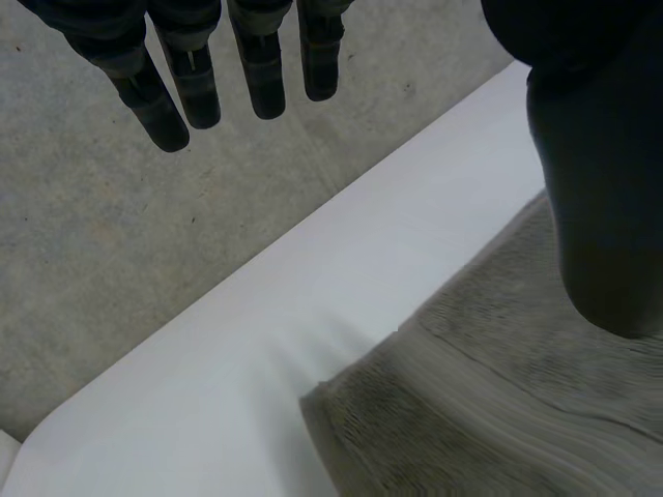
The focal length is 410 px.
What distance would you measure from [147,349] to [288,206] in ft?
0.95

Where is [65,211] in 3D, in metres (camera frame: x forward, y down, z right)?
(0.516, -0.052, -0.341)

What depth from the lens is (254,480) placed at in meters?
0.26

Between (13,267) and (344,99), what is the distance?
1.685 ft

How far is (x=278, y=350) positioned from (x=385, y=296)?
0.374 ft

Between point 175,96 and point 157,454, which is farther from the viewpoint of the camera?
point 175,96

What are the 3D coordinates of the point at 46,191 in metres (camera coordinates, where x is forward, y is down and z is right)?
(0.502, -0.076, -0.357)

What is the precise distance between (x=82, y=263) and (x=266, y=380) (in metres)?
0.34

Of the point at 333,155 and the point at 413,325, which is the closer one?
the point at 413,325

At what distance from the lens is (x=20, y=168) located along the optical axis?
48.7 centimetres

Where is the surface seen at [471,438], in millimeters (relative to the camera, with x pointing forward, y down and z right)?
(201, 93, 69)

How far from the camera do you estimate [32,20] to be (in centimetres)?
46.6

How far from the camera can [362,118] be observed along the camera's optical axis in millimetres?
667

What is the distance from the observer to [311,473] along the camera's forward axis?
0.788ft

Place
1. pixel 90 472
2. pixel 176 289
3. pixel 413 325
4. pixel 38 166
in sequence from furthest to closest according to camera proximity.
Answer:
1. pixel 176 289
2. pixel 38 166
3. pixel 90 472
4. pixel 413 325

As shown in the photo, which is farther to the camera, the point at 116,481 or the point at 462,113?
the point at 462,113

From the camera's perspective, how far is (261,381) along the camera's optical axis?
354 mm

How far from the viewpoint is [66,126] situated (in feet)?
1.64

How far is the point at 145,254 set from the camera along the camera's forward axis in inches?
22.28

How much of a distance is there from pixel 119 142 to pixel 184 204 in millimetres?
113

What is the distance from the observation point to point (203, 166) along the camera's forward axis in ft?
1.89

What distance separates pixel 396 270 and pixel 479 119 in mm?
355

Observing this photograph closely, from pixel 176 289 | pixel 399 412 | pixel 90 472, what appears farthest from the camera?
pixel 176 289
